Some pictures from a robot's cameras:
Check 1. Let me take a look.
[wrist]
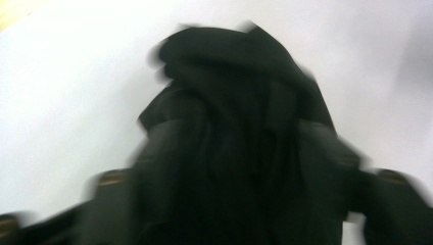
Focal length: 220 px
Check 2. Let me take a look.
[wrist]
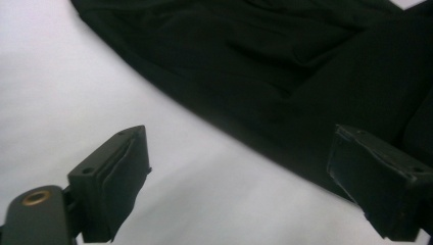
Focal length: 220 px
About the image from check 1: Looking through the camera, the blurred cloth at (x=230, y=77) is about 17 centimeters away.
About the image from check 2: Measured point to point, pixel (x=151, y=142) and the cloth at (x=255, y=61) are 11 centimeters apart.
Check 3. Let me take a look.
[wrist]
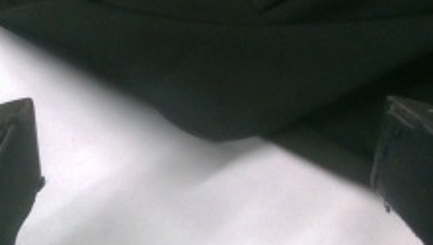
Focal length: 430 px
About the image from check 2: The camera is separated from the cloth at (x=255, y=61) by 19 centimeters.
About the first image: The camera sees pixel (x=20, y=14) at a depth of 26 centimeters.
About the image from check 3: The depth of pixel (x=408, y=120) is 9 centimeters.
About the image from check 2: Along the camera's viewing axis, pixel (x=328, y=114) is 15 centimeters out.
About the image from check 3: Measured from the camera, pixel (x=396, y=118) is 10 centimeters away.
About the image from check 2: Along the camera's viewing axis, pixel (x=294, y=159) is 14 centimeters out.
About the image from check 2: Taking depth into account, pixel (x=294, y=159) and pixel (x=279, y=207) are 3 centimeters apart.
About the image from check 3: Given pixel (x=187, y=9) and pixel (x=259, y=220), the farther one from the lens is pixel (x=187, y=9).
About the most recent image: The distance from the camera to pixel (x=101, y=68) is 15 centimeters.
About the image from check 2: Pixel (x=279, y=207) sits 13 centimeters from the camera.
